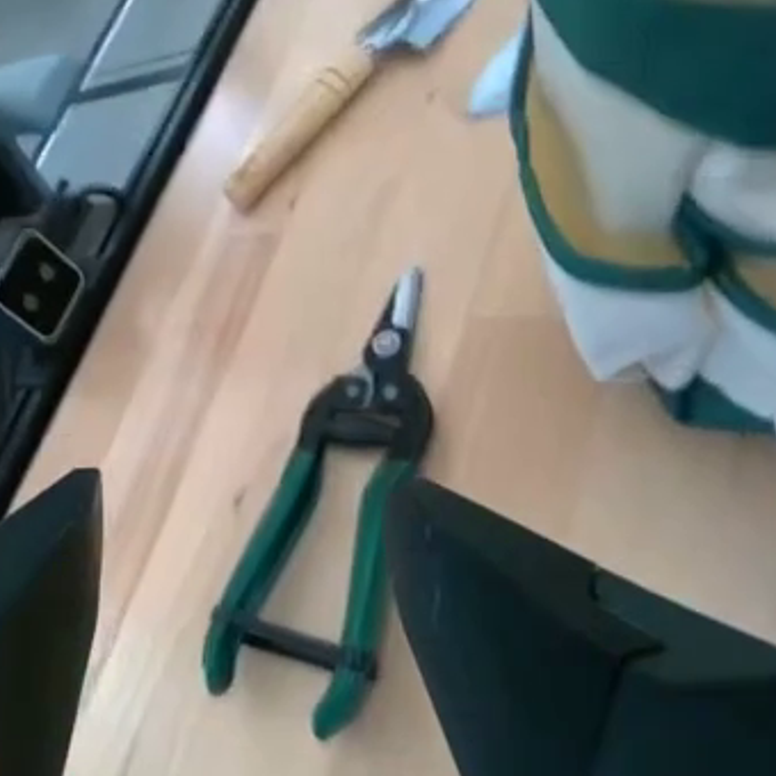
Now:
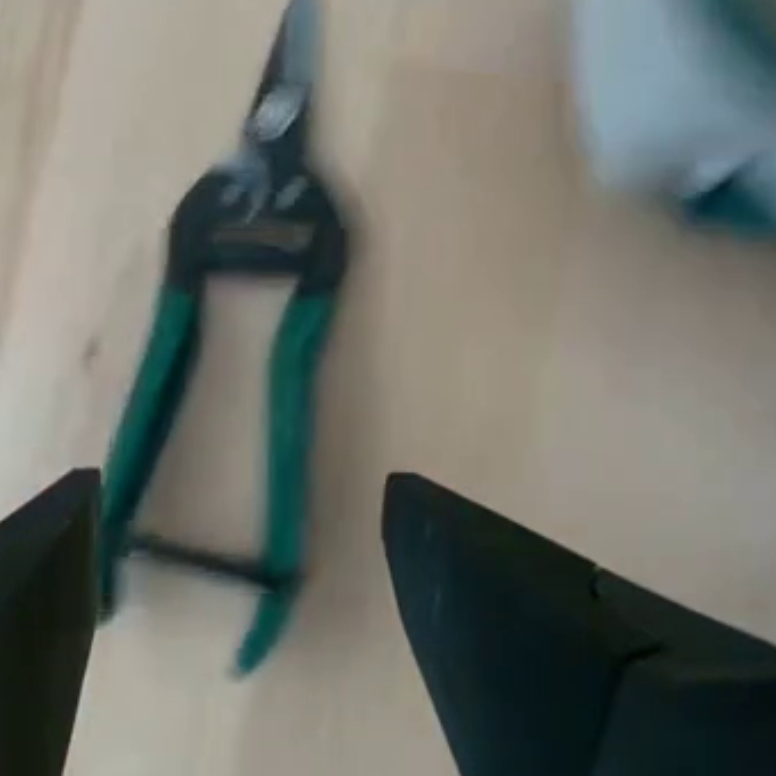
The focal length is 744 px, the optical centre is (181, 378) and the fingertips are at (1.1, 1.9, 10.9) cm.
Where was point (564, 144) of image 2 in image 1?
[579, 369]
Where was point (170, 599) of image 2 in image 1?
[271, 687]
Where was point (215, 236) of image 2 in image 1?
[336, 418]
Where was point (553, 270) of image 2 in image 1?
[578, 456]
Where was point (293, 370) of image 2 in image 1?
[379, 507]
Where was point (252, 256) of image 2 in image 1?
[360, 432]
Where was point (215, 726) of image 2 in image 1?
out of view
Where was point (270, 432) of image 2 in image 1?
[359, 553]
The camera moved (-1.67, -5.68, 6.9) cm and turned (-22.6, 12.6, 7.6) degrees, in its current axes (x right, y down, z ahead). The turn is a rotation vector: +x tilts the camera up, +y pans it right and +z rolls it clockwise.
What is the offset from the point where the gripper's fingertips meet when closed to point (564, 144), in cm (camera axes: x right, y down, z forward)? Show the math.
In image 1: (579, 369)
Lens distortion: small
Without the rotation = (579, 369) rotated by (22.6, -12.6, -7.6) degrees = (390, 28)
Shift in x = 390 − 564 = -174 px
Pixels from centre = 390 − 181 = 209 px
Depth = (focal length × move right − pixels from centre × move ahead) / shift = (744 × (-1.67) − 209 × 6.9) / (-174) = (-1242.48 − 1442.1) / (-174) = -2684.58 / (-174) = 15.4 cm
Right of the camera = (x − centre x) × depth / focal length = (564 − 181) × 15.4 / 744 = 7.9 cm
Down from the camera = (y − centre y) × depth / focal length = (144 − 378) × 15.4 / 744 = -4.8 cm
Offset = (right, down, depth) − fingertips = (7.9, -4.8, 15.4) − (1.1, 1.9, 10.9) = (6.8, -6.7, 4.5) cm
Would closing now pinch that exact spot? no
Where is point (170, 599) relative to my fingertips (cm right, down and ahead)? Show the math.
In image 1: (271, 687)
Lens distortion: small
Without the rotation = (271, 687) rotated by (22.6, -12.6, -7.6) degrees = (123, 374)
Shift in y = 374 − 599 = -225 px
Pixels from centre = 374 − 378 = -4 px
Depth = (focal length × move down − pixels from centre × move ahead) / shift = (744 × (-5.68) − (-4) × 6.9) / (-225) = (-4225.92 − (-27.6)) / (-225) = -4198.32 / (-225) = 18.7 cm
Right of the camera = (x − centre x) × depth / focal length = (170 − 181) × 18.7 / 744 = -0.3 cm
Down from the camera = (y − centre y) × depth / focal length = (599 − 378) × 18.7 / 744 = 5.6 cm
Offset = (right, down, depth) − fingertips = (-0.3, 5.6, 18.7) − (1.1, 1.9, 10.9) = (-1.4, 3.7, 7.8) cm
Would closing now pinch that exact spot? no
